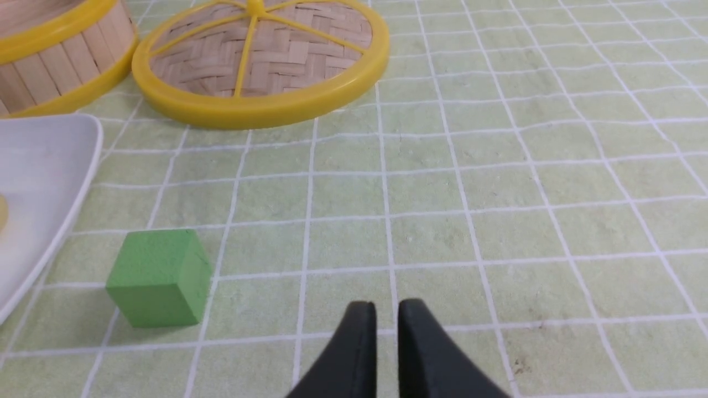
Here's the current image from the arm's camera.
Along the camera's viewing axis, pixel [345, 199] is 32.2 centimetres out.
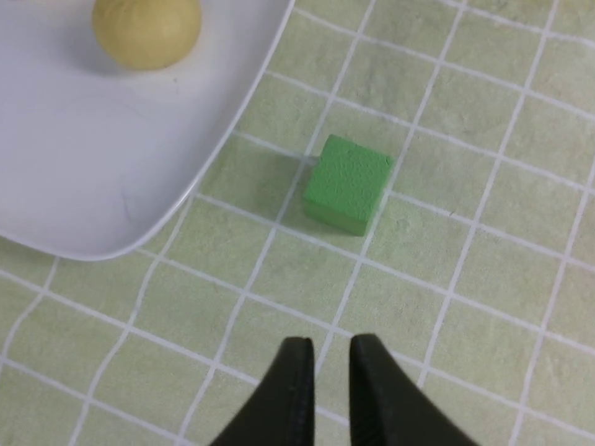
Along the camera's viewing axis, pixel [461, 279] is 29.2 centimetres out.
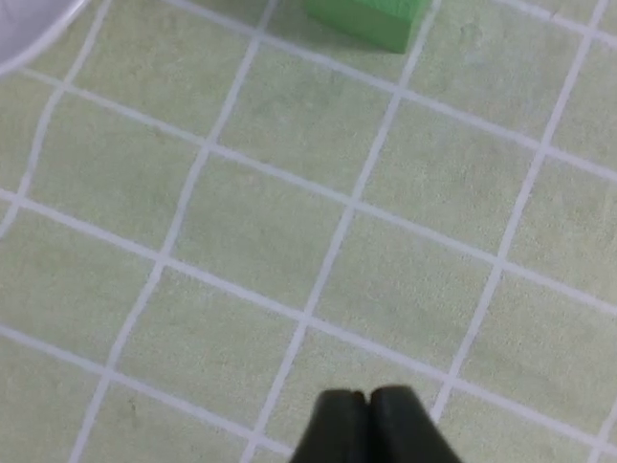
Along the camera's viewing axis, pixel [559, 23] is 27.8 centimetres out.
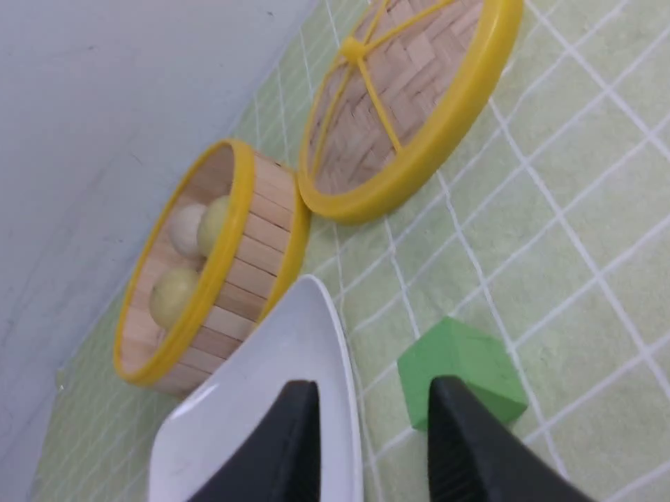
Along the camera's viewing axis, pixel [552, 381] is 25.3 centimetres out.
